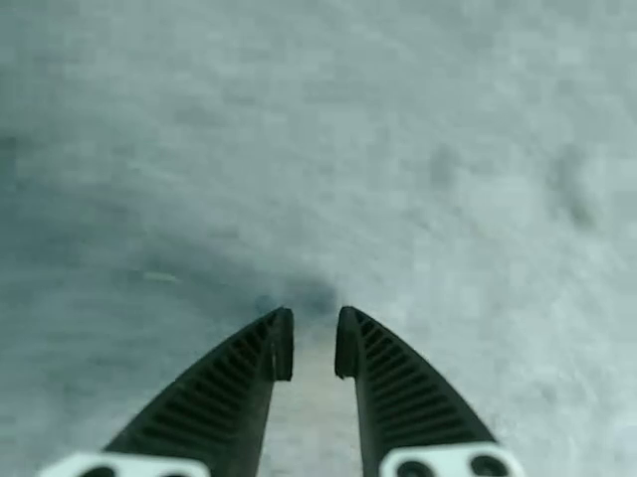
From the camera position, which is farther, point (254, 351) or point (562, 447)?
point (562, 447)

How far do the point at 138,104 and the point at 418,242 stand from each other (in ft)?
0.266

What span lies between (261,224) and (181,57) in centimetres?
4.5

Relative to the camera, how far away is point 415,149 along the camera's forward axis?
0.402ft

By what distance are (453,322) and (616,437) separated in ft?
0.235

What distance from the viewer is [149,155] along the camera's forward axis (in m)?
0.113

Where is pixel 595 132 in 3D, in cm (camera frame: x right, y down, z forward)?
(7.7, -3.1, 13.0)

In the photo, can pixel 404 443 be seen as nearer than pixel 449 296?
Yes

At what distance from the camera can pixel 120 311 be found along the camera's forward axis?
11.8 cm

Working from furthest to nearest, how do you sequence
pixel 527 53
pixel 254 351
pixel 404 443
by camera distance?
1. pixel 527 53
2. pixel 254 351
3. pixel 404 443

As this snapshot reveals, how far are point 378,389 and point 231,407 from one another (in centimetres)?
3.0

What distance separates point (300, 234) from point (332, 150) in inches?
0.94

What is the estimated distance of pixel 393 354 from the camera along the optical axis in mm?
103

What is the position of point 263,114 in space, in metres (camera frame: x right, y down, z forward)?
(-0.017, -0.032, 0.115)

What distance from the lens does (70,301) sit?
0.115m

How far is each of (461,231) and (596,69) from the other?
2.36 inches

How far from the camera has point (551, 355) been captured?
0.138 m

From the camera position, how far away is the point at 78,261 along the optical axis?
114 millimetres

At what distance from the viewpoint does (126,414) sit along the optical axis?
0.400 ft

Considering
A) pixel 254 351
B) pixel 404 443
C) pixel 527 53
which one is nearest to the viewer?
pixel 404 443

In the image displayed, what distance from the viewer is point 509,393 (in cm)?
13.8

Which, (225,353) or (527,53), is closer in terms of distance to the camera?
(225,353)

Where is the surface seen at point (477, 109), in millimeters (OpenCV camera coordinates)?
(41, -36, 124)
